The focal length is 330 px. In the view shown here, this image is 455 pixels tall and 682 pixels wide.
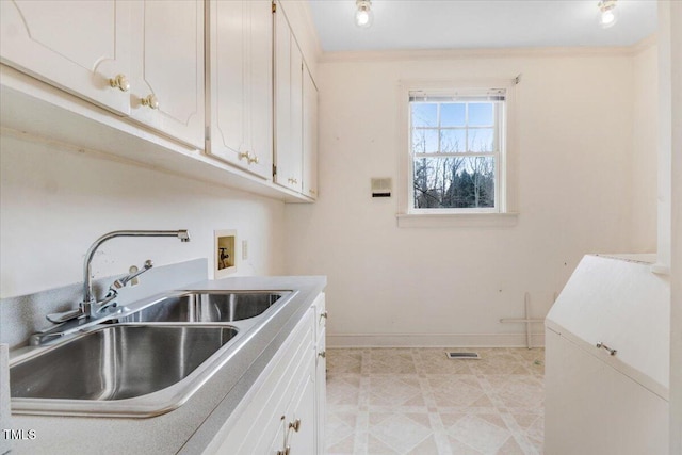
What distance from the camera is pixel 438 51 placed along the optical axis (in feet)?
9.63

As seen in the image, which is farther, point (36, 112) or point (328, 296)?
point (328, 296)

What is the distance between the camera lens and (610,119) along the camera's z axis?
2.91 meters

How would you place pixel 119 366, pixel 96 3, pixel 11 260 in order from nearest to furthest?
1. pixel 96 3
2. pixel 11 260
3. pixel 119 366

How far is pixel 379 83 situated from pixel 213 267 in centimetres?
223

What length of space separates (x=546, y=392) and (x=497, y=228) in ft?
5.58

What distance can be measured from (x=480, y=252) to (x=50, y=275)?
291 cm

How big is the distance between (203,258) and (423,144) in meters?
2.26

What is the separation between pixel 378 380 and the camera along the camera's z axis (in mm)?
2385

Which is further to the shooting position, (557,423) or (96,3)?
(557,423)

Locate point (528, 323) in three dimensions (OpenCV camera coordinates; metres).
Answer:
(1.65, 0.85, 2.93)

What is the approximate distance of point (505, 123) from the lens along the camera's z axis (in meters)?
2.96

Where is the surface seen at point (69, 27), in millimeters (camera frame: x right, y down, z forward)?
(-417, -308, 510)

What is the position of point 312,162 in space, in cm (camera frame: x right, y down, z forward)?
(-23, -53, 269)

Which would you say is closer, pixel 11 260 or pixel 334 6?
pixel 11 260

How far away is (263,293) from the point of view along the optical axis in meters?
1.33

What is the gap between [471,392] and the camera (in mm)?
2205

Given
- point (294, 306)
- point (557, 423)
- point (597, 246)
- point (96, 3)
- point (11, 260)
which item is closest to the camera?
point (96, 3)

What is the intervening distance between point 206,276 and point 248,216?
642 millimetres

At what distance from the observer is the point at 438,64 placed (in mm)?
2973

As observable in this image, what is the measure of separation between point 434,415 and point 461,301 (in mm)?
1237

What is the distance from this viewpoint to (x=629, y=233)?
292cm

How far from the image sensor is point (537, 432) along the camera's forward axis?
1803 millimetres
